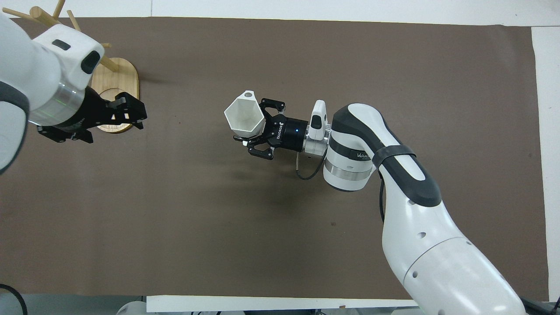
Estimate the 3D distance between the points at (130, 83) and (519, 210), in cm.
116.3
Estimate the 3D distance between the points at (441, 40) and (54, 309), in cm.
213.1
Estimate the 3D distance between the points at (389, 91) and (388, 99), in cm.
2.4
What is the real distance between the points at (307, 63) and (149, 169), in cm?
54.8
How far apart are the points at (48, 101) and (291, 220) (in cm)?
63.0
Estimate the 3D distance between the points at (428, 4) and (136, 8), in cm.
87.4
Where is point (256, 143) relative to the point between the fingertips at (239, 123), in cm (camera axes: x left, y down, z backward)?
-4.2, 5.2, 0.7
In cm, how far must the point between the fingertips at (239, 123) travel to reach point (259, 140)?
7.4
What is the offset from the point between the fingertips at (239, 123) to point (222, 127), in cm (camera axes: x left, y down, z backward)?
6.7, -0.1, -11.5
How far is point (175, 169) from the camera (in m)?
0.848
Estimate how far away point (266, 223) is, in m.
0.838
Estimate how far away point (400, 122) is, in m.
0.859
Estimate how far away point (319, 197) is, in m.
0.843
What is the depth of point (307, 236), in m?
0.833
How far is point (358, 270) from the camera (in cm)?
82.6
